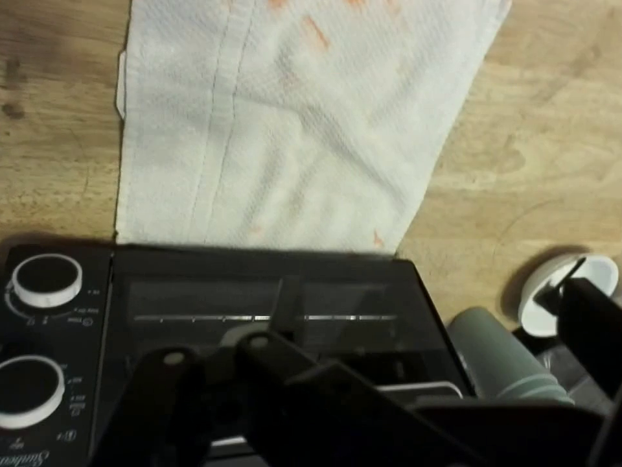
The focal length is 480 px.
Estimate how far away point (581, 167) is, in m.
0.52
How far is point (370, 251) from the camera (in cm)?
51.0
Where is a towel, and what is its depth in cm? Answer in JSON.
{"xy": [290, 98], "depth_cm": 38.4}
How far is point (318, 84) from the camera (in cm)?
38.4
